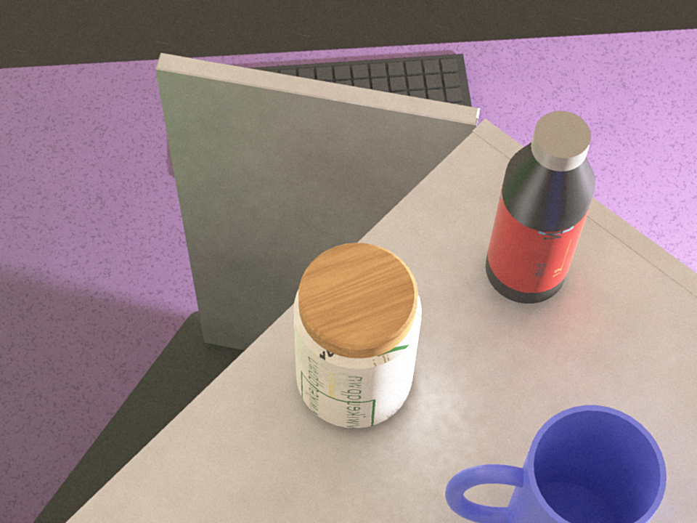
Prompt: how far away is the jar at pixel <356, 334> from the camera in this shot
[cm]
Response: 71.0 cm

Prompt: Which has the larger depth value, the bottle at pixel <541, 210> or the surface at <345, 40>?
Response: the surface at <345, 40>

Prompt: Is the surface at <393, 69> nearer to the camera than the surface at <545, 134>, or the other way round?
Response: the surface at <545, 134>

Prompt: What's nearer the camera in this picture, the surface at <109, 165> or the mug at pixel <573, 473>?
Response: the mug at pixel <573, 473>

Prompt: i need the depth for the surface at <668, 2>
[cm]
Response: 240.9 cm

